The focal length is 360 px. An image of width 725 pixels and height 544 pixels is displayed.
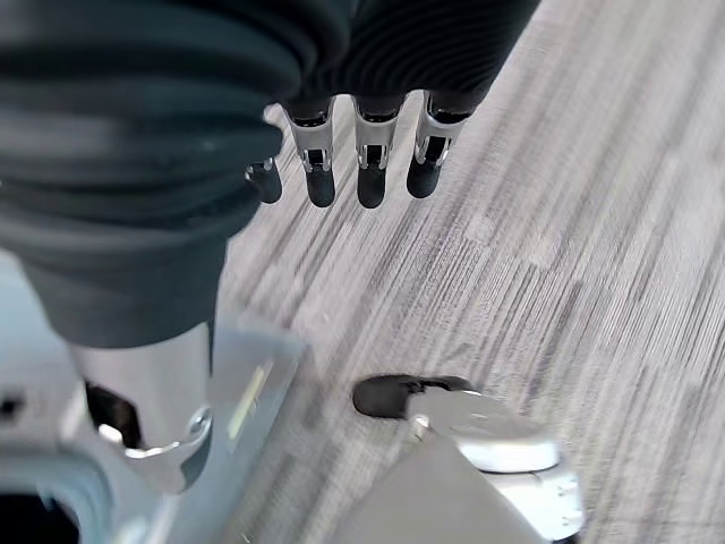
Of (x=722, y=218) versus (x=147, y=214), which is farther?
(x=722, y=218)

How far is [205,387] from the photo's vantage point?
7.0 centimetres

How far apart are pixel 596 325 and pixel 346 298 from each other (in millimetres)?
374

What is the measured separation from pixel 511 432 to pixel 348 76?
257 millimetres

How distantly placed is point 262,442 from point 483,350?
37.7 cm

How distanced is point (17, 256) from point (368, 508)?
0.652 ft

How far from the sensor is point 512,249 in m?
0.560

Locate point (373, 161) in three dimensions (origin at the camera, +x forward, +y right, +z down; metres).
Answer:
(0.168, 0.013, -0.060)

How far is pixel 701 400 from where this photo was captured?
0.480m

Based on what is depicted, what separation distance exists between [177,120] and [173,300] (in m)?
0.025

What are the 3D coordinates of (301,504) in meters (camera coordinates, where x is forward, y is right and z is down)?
(0.548, -0.067, 0.330)

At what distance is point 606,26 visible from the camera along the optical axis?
598mm

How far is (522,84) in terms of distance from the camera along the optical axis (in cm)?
60.9

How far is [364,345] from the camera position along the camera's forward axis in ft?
1.889

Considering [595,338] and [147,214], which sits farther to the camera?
[595,338]

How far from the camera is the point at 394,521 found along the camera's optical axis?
0.589 ft

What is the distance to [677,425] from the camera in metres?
0.481

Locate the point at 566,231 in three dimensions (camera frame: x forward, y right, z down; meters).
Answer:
(0.553, 0.341, -0.088)

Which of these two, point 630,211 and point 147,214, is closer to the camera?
point 147,214

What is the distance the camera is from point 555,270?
54.5 cm

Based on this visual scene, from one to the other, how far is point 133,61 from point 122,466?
337 millimetres
